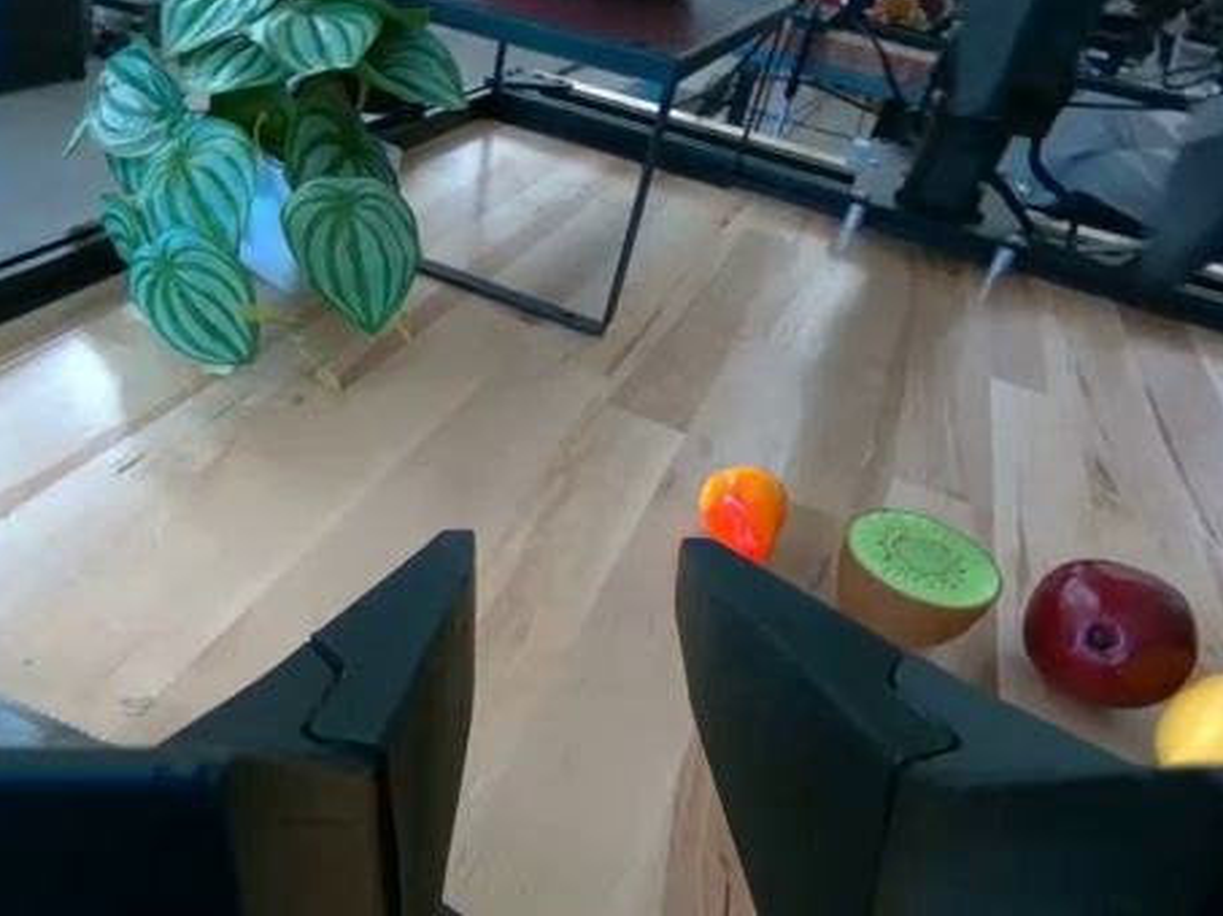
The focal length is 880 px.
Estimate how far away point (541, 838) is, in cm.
22.2
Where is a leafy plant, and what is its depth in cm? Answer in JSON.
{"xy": [282, 41], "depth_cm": 35.8}
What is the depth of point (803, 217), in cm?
67.5
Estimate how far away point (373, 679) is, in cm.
7.0
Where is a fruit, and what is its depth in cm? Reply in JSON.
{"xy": [916, 574], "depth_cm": 28.4}
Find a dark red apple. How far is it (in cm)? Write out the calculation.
Pixel: (1108, 620)
Edges: (1089, 700), (1133, 569)
Span in the image = sqrt((1133 - 1089)^2 + (700 - 569)^2) = 138 px
Physical span: about 4.5 cm
Distance = focal length * physical span / span in the image = 880 * 4.5 / 138 = 28.7 cm
